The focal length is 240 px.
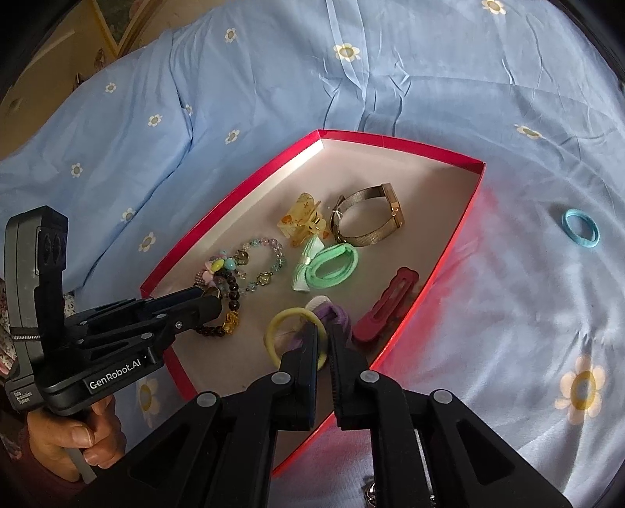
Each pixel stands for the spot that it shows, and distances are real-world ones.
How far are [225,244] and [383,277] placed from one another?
159mm

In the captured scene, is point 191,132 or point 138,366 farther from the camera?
point 191,132

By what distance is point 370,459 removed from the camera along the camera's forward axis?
0.091m

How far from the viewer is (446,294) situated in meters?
0.134

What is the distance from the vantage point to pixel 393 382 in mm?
74

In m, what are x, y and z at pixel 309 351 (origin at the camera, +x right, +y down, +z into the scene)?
(-0.003, 0.036, 0.099)

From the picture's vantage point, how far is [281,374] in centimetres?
7.9

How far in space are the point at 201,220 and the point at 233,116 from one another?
0.431 metres

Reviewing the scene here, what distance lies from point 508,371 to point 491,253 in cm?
8.4

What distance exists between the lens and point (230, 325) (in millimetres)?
164

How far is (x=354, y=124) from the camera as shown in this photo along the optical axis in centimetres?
33.1

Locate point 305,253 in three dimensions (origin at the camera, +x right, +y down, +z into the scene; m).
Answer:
(-0.008, -0.011, 0.168)

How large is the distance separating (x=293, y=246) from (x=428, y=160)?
15.7 centimetres

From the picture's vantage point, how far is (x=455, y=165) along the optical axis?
186 mm

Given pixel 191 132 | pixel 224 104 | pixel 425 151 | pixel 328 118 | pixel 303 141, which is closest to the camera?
pixel 425 151

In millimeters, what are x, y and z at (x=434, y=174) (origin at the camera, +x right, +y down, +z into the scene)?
(112, -90, 199)

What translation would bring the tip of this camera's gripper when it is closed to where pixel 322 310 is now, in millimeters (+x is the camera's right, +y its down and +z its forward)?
(2, -12, 8)

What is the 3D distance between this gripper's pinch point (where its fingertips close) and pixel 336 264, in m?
0.057

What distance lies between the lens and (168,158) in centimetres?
55.5

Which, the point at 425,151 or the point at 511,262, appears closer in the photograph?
the point at 511,262

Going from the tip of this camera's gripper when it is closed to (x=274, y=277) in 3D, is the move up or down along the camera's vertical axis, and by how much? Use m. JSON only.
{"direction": "up", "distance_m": 0.029}

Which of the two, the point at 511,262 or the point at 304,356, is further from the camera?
the point at 511,262

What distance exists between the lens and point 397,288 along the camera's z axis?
0.139 meters

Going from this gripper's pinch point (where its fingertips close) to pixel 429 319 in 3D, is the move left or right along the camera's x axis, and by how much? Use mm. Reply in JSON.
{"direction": "right", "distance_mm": 65}

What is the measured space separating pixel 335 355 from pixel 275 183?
0.226m

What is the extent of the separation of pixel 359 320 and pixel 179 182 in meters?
0.548

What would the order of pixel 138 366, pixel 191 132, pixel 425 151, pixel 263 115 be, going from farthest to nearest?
pixel 191 132 → pixel 263 115 → pixel 425 151 → pixel 138 366
